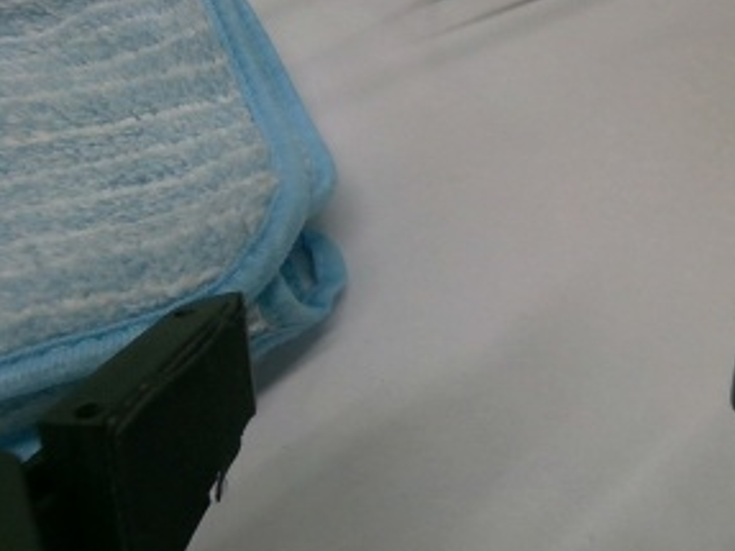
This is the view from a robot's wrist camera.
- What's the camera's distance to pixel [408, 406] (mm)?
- Approximately 137 mm
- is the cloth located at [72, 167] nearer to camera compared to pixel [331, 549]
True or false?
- False
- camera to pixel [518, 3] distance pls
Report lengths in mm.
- Approximately 238 mm
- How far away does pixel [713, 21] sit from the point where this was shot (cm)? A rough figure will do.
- Approximately 23 cm
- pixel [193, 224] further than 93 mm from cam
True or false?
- True
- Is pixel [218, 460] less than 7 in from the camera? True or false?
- True
